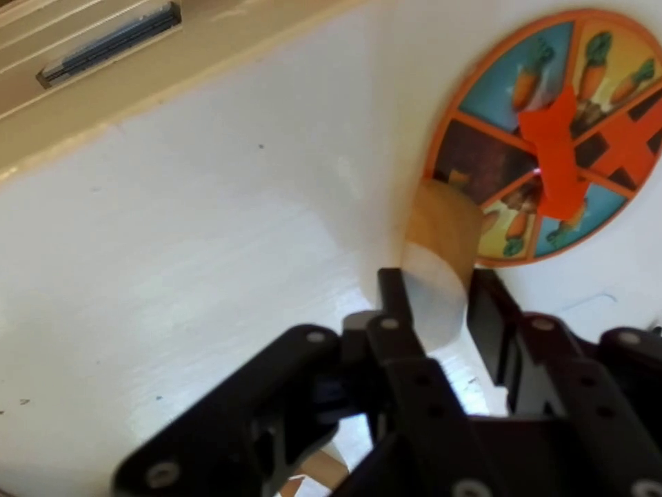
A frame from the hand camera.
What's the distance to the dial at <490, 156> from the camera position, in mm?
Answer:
about 175 millimeters
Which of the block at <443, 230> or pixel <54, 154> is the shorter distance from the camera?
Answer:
pixel <54, 154>
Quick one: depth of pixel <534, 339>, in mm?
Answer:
about 121 millimeters
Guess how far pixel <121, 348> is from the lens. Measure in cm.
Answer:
about 17.9 centimeters
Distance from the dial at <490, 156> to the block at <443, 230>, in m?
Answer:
about 0.033 meters
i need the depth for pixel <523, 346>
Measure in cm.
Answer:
about 12.2 centimeters
